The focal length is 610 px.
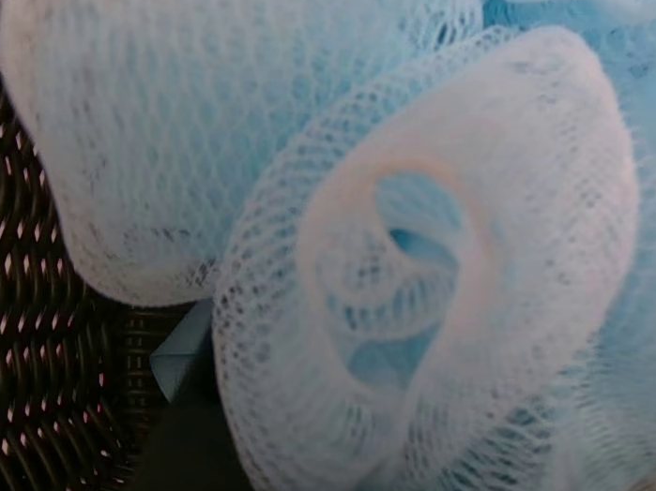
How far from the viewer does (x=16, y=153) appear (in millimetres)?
142

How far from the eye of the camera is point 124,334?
0.585ft

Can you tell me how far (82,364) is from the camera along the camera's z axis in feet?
0.55

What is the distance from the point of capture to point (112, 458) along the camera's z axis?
0.17m

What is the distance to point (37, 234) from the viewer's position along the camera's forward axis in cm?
15.1

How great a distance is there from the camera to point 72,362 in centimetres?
16.4

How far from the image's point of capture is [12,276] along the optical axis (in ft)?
0.47

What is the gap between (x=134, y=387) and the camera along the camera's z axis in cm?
17.9

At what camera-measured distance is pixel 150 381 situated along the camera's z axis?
18.0 cm
